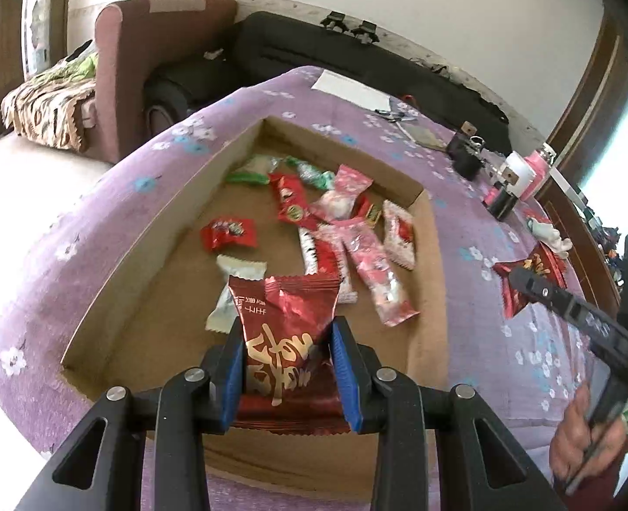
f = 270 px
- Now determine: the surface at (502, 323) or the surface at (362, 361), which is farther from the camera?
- the surface at (502, 323)
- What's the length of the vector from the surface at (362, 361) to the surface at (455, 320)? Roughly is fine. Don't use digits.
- one hundred ninety-one millimetres
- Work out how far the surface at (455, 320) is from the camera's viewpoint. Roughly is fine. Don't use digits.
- two hundred thirty millimetres
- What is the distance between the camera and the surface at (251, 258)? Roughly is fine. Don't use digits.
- one hundred ninety millimetres
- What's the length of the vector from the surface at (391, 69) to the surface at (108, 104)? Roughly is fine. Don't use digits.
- one thousand four hundred fifty millimetres
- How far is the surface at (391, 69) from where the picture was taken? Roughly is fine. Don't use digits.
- one thousand one hundred eighty-four millimetres
